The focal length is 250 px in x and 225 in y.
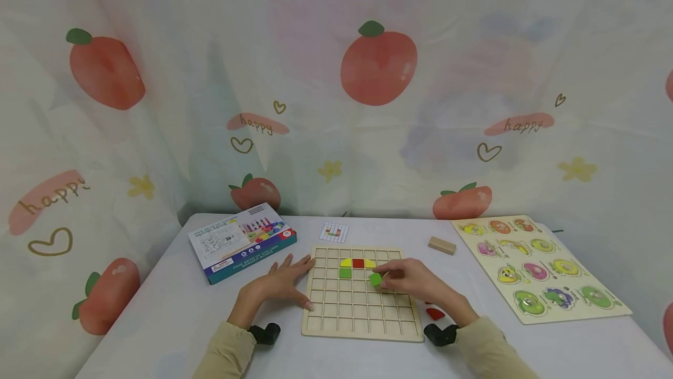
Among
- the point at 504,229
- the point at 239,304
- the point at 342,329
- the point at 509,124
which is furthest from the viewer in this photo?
the point at 504,229

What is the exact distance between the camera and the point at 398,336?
46.2cm

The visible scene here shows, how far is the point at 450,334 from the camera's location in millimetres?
412

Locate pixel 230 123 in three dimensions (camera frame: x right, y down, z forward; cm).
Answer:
(-22.0, -17.4, 59.7)

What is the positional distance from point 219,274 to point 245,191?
10.09 inches

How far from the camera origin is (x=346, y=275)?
572 mm

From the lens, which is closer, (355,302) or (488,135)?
(355,302)

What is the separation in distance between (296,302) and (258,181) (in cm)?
36.7

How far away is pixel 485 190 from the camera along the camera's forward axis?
26.74 inches

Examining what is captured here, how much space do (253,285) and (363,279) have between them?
0.242 meters

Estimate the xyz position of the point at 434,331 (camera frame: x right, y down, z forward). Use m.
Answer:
(0.189, 0.269, 0.435)

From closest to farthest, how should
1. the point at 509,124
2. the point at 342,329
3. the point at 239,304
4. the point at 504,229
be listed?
the point at 239,304 < the point at 342,329 < the point at 509,124 < the point at 504,229

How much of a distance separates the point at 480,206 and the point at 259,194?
627 mm

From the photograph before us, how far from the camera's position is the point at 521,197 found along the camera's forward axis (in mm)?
675

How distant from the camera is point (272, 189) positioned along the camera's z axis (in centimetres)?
73.0

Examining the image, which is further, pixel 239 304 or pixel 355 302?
pixel 355 302

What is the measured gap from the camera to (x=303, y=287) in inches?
21.62

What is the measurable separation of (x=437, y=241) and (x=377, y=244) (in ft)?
0.500

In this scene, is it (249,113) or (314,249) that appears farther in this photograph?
(314,249)

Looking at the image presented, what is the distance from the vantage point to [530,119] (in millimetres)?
546

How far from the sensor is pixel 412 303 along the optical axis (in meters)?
0.513

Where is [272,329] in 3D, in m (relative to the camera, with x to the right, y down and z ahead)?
(-0.093, 0.275, 0.452)

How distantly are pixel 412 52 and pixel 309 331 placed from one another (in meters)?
0.618
